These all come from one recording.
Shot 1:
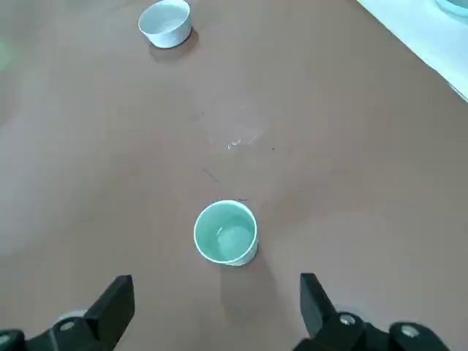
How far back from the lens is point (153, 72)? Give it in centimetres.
About 61.2 cm.
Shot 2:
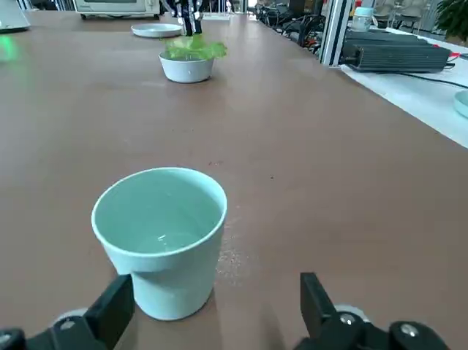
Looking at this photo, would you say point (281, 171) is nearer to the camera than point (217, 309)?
No
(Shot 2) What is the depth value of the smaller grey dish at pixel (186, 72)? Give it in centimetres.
57.5 cm from the camera.
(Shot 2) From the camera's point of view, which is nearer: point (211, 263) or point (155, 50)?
point (211, 263)
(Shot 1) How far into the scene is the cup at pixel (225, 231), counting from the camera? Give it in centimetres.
The camera is 41.4 cm from the cup at pixel (225, 231).
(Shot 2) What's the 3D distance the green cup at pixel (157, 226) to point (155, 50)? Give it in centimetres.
Somewhere around 75.8 cm.
